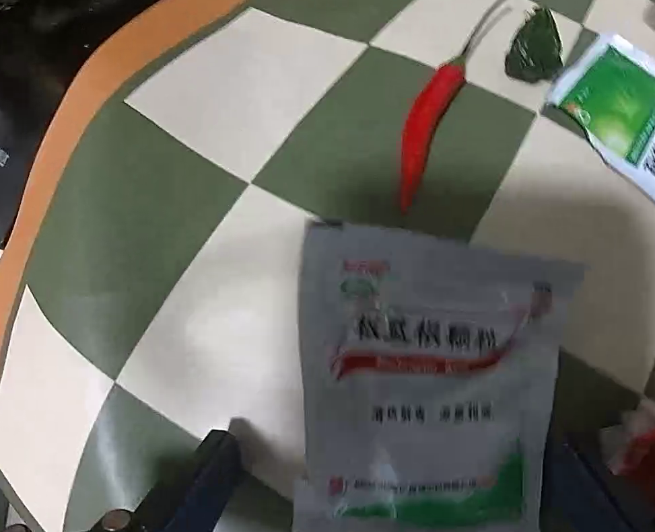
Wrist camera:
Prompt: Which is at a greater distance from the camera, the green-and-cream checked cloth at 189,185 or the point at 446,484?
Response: green-and-cream checked cloth at 189,185

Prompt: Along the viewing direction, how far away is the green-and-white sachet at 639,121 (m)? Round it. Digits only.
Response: 0.14

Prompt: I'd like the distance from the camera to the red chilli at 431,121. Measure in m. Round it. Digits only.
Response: 0.15

